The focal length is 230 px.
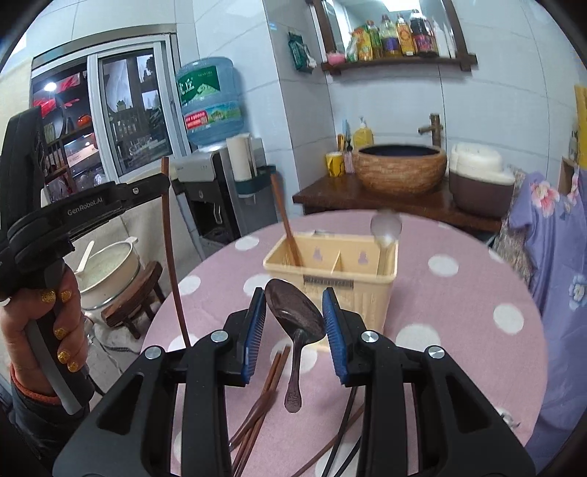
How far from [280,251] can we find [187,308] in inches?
11.14

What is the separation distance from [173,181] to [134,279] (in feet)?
1.931

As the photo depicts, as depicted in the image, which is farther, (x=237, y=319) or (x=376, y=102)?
(x=376, y=102)

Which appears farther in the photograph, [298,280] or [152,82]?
[152,82]

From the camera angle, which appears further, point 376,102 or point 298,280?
point 376,102

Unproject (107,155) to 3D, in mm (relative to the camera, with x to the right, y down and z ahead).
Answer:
(-808, -351, 680)

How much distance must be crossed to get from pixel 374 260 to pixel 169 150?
1107 mm

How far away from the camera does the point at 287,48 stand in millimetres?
715

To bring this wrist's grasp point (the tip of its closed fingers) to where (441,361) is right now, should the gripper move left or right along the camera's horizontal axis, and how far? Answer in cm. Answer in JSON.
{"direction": "right", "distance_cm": 5.2}

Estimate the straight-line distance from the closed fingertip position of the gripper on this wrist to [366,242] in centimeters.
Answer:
15.7

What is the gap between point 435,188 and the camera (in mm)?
731

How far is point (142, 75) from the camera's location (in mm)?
717

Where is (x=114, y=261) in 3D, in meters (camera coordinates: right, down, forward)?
(-0.621, 0.087, 0.593)

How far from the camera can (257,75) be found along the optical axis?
766 mm

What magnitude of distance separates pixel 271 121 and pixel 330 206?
0.435 metres

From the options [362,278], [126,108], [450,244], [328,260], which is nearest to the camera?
[362,278]

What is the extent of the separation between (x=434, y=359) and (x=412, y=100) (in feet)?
3.677

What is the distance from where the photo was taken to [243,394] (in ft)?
0.816

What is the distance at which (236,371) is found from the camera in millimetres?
63

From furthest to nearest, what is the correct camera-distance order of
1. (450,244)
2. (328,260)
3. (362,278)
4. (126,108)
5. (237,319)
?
(126,108) → (450,244) → (328,260) → (362,278) → (237,319)

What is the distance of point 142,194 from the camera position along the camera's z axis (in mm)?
141

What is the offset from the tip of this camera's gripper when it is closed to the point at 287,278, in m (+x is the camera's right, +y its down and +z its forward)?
(-0.009, 0.009, 0.113)

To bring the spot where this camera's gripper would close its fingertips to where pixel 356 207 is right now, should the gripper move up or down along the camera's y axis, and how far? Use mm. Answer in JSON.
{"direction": "up", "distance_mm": 139}

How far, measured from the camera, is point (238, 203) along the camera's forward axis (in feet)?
2.957

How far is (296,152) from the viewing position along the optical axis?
90.0cm

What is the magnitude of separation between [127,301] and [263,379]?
41.1 centimetres

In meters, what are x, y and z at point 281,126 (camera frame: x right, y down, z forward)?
(-0.052, -0.452, 0.846)
